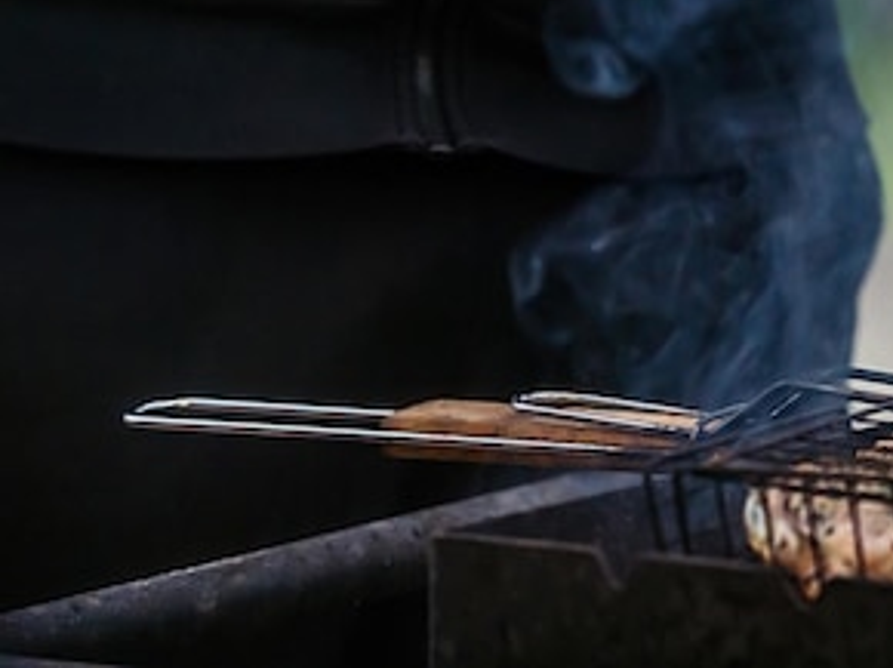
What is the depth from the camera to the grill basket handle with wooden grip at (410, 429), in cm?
169.7
